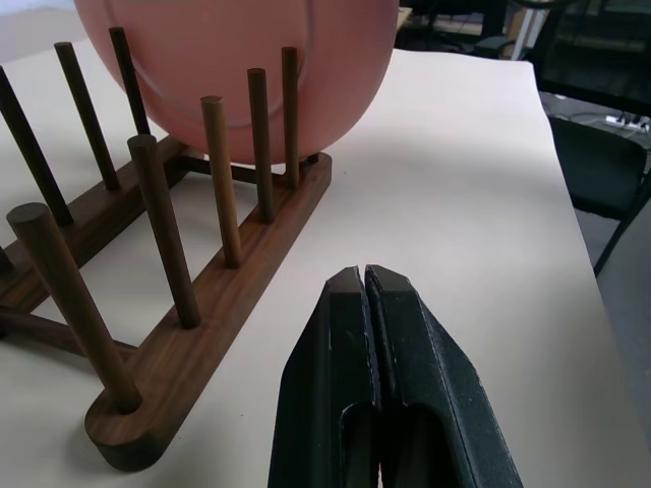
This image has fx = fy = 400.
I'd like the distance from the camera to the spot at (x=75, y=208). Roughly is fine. Approx. 220 millimetres.
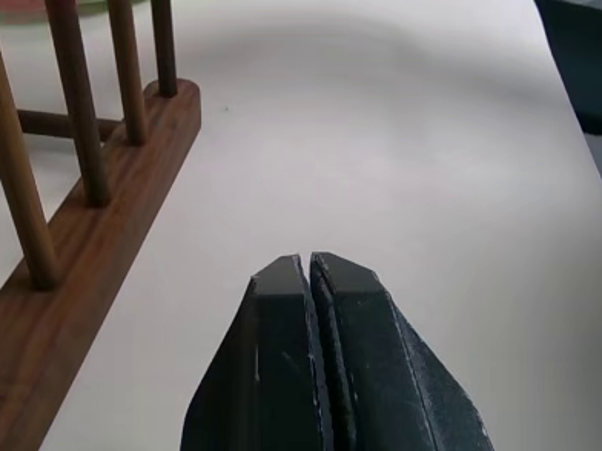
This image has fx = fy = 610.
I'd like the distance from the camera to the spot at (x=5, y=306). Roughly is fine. Approx. 156 millimetres.
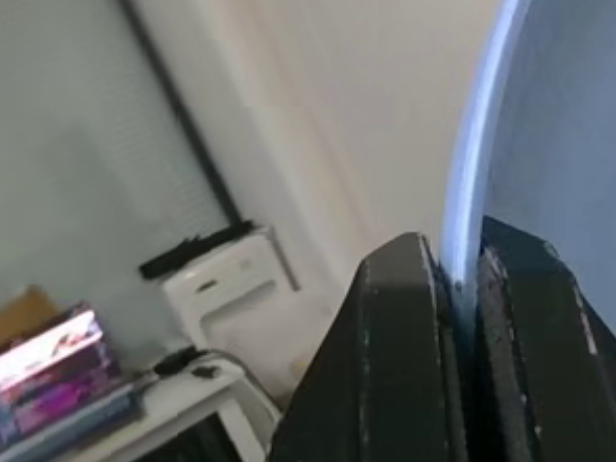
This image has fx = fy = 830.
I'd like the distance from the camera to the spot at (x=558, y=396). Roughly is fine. Approx. 66 millimetres.
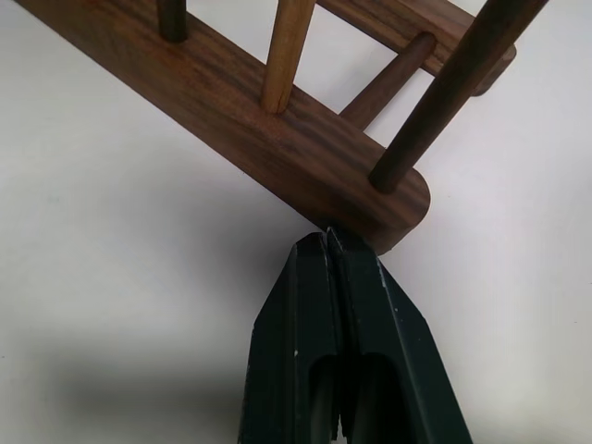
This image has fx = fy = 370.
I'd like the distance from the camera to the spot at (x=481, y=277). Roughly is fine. Approx. 111 millimetres.
